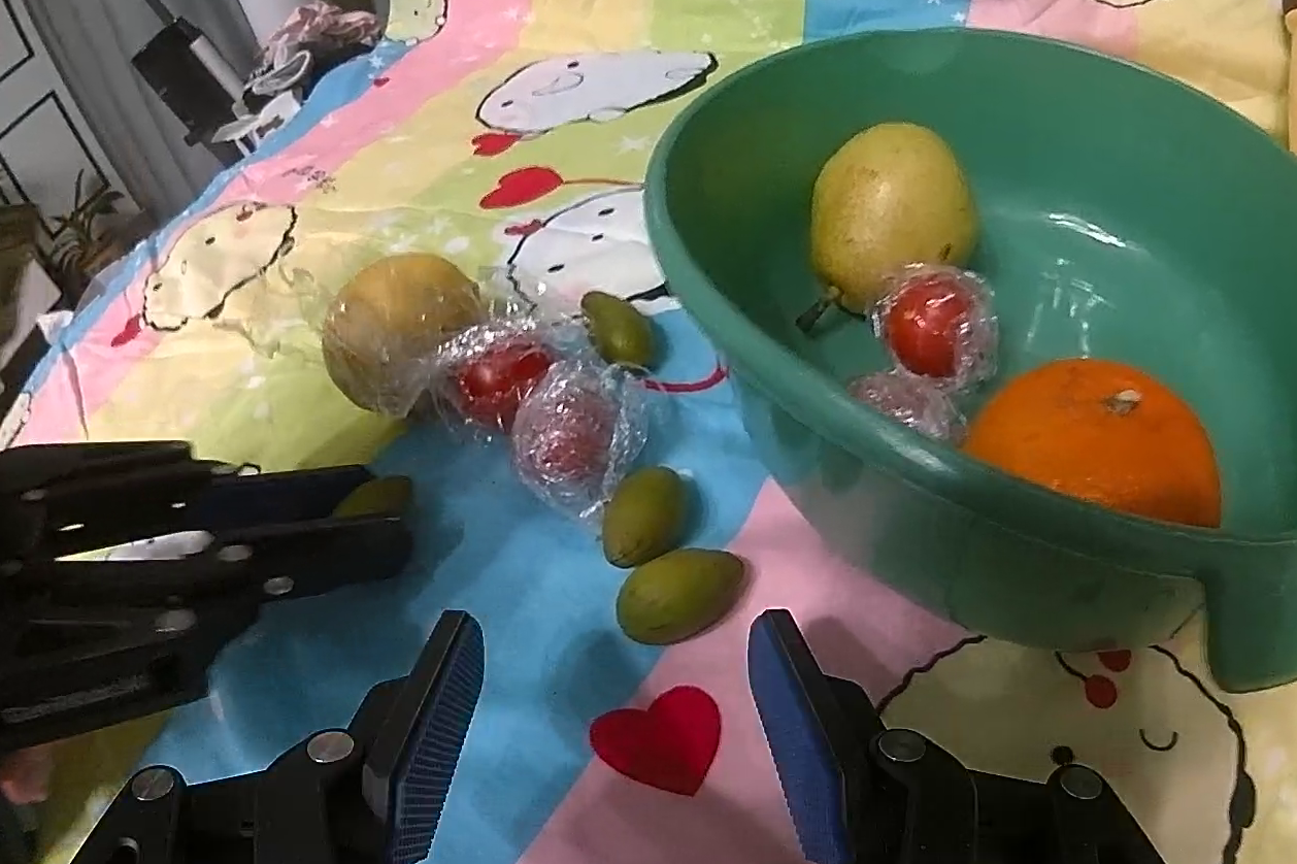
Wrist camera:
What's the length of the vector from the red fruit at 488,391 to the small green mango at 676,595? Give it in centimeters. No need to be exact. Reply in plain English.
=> The actual distance between the red fruit at 488,391 and the small green mango at 676,595 is close to 8 cm.
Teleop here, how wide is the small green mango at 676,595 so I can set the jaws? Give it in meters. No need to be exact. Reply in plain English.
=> The breadth of the small green mango at 676,595 is about 0.02 m.
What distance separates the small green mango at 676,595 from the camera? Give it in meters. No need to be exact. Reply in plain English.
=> The depth of the small green mango at 676,595 is 0.14 m.
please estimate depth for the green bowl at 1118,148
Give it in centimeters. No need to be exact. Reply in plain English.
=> The depth of the green bowl at 1118,148 is 15 cm.
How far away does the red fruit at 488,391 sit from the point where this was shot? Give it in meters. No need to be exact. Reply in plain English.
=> From the viewpoint of this photo, the red fruit at 488,391 is 0.17 m away.
